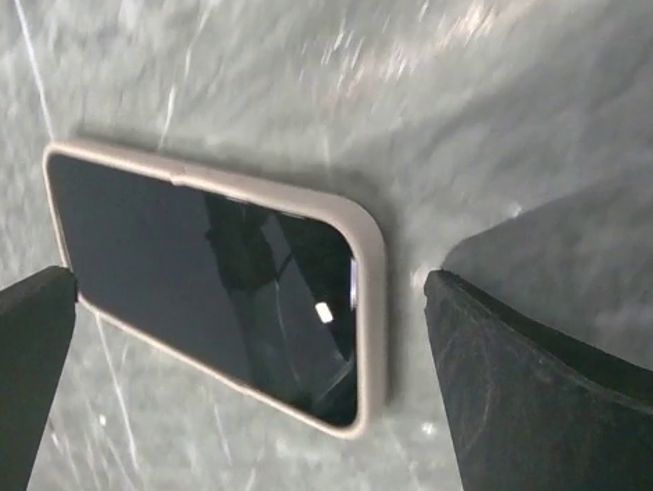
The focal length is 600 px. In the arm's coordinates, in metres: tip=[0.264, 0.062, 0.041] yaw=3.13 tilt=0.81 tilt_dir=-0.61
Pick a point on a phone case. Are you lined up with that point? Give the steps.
Phone case: at (314, 205)
Spot straight below the gripper: (302, 245)
Error right in the picture: about 0.002 m
Error up in the picture: about 0.011 m
Picture right, in the arm's axes = (cos(yaw), sin(yaw)) = (cos(3.13), sin(3.13)) = (-1.000, 0.012)
Picture up, in the arm's axes = (-sin(yaw), cos(yaw)) = (-0.012, -1.000)
Move = error right * picture right + error up * picture up = 0.002 * (-1.000, 0.012) + 0.011 * (-0.012, -1.000) = (-0.002, -0.011) m
New position = tip + move = (0.264, 0.062) + (-0.002, -0.011) = (0.262, 0.051) m
Distance to move = sqrt((-0.002)^2 + (-0.011)^2) = 0.011 m
Lined up (within 0.02 m)? 0.011 < 0.02, so yes
